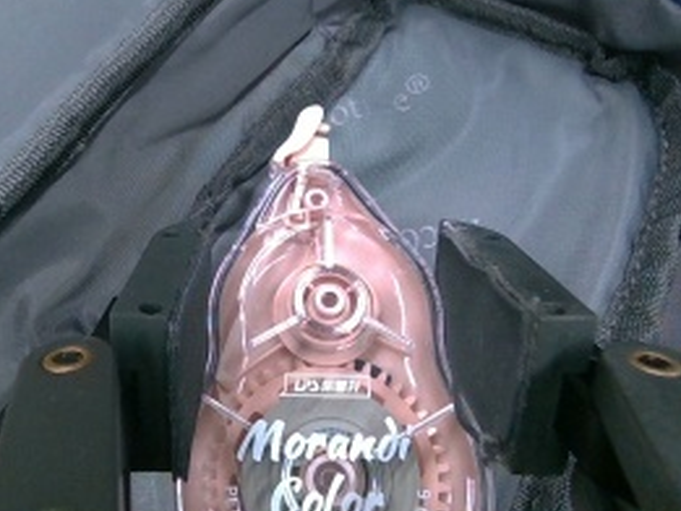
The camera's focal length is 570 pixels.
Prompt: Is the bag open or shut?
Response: Open

Prompt: At what distance from the camera does the surface at [502, 155] appear (centimeters)?
Response: 15

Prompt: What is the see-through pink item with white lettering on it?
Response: A correction tape dispenser

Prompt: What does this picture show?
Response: A clear pink correction tape dispenser sits between two black gripper jaws, with the grey lining of an open bag behind it.

Prompt: Any idea how far the surface at [486, 267] is from the surface at [408, 92] (centimeters)?
Response: 8

Prompt: How far does the camera sit from the correction tape dispenser located at [330, 366] (centimeters)?
Response: 9

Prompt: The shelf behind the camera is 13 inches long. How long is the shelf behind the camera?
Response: 13 inches

Prompt: Measured from the camera, is the surface at [486, 267] farther than the surface at [147, 175]?
Response: No.

